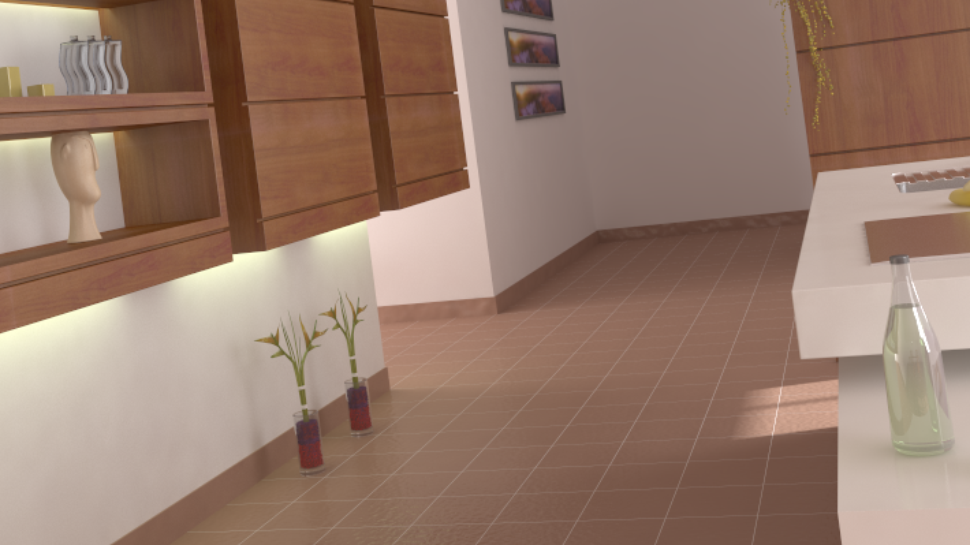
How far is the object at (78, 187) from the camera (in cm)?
293.2
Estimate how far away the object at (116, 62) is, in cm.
309.9
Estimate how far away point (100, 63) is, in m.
3.03
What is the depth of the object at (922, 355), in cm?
143.4
